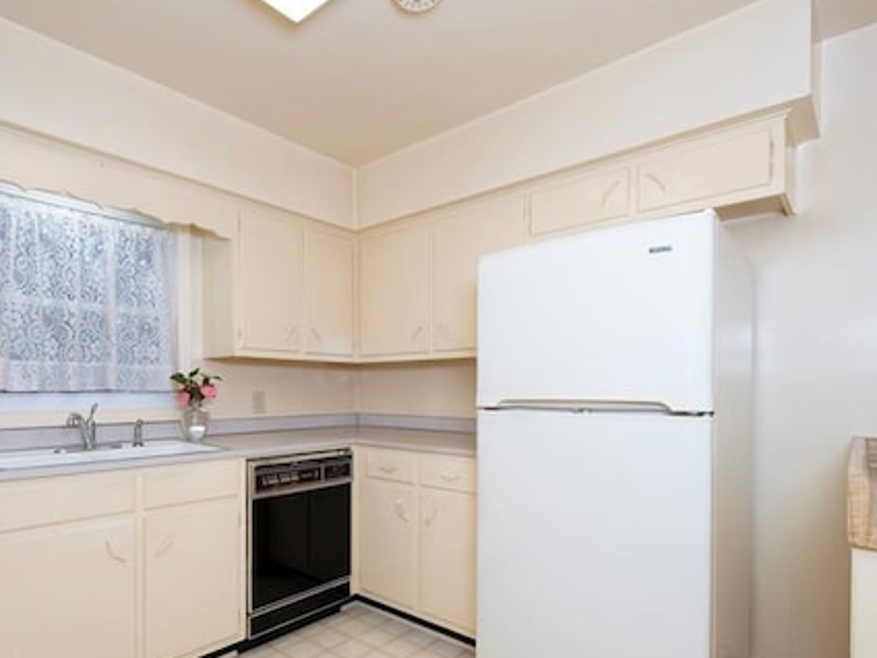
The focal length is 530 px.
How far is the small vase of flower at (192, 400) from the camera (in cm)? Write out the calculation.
Opposite edges: (184, 371), (200, 441)
Real size ~ 34.8 cm
Size in pixels = sqrt((200 - 184)**2 + (441 - 371)**2) = 72 px
Depth = focal length * real size / size in pixels = 530 * 34.8 / 72 = 256.2 cm
